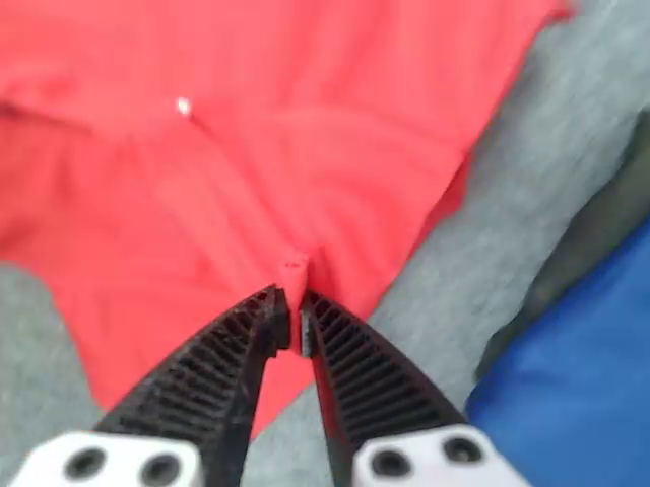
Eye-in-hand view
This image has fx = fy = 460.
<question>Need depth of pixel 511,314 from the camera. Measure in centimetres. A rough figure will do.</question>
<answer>22 centimetres</answer>
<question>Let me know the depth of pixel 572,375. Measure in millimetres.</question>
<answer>174 millimetres</answer>
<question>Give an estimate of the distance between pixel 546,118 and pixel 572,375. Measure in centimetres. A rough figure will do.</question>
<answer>10 centimetres</answer>
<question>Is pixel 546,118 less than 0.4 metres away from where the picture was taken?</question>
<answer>Yes</answer>
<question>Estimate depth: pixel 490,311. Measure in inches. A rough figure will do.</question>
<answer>9 inches</answer>
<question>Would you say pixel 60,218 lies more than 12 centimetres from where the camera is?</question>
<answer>Yes</answer>
